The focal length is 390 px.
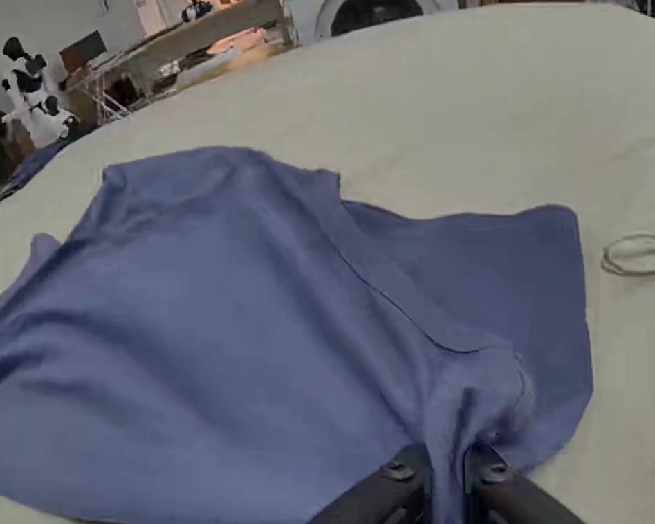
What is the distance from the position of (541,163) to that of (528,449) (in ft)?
0.737

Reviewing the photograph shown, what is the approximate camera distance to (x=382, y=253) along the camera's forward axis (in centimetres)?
20.6

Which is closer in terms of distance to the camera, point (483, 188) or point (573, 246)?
point (573, 246)

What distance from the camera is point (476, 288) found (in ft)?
0.605

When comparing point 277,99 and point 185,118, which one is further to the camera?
point 185,118

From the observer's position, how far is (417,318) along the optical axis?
0.153m

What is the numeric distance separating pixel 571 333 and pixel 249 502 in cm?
15.2

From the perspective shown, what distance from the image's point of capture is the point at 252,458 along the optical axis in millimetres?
137

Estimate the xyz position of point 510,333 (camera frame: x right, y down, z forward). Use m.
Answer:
(0.078, 0.031, 0.155)

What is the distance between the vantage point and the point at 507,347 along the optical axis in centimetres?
13.8

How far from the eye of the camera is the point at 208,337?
182mm

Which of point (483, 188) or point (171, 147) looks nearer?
point (483, 188)

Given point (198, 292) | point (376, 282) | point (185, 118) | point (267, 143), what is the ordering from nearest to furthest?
point (376, 282) → point (198, 292) → point (267, 143) → point (185, 118)

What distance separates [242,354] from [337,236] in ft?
0.315

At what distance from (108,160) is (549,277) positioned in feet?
2.611

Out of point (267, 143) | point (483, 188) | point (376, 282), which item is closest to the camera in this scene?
point (376, 282)

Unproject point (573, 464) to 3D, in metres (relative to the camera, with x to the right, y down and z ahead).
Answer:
(0.089, 0.079, 0.115)

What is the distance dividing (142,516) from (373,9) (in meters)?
1.513

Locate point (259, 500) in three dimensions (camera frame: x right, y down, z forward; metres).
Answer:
(-0.029, 0.081, 0.123)

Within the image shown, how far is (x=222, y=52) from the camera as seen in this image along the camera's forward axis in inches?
136.08

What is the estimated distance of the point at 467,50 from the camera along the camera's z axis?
532 millimetres

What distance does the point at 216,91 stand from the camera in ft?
2.686

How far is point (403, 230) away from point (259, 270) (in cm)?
9.1
